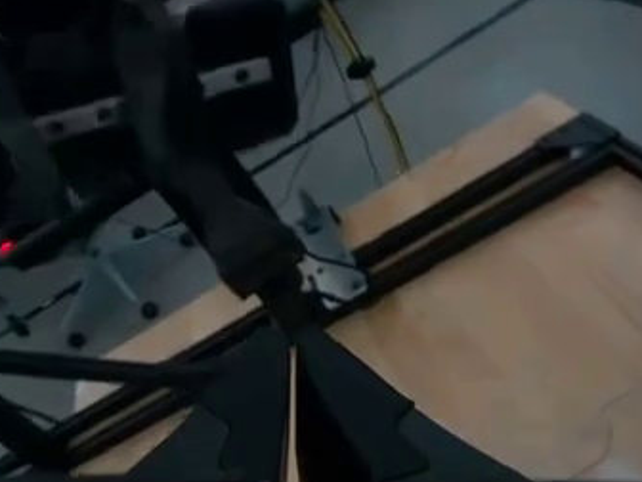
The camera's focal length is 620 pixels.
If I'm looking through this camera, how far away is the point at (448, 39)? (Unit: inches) Roughly 110.7 in.
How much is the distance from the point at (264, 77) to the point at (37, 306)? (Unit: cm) Around 286.8 cm, point to point.
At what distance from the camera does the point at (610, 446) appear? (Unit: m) I'd say 0.482 m.
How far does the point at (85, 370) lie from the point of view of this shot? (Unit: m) It's about 0.661 m away.
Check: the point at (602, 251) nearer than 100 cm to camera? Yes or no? yes
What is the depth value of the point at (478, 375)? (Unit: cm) The camera is 57.5 cm from the point at (478, 375).
